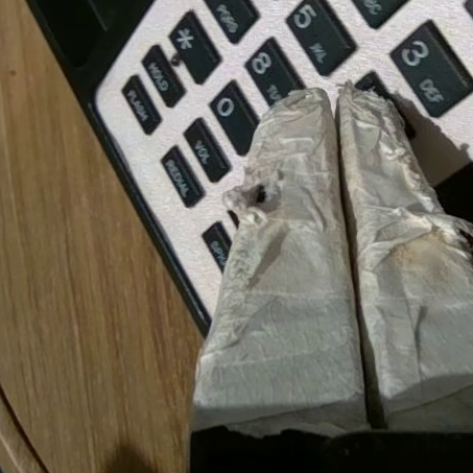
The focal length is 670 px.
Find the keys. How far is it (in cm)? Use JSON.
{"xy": [323, 33], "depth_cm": 13.1}
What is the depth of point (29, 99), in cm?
25.9
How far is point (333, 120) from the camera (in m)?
0.111
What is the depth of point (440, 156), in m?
0.121
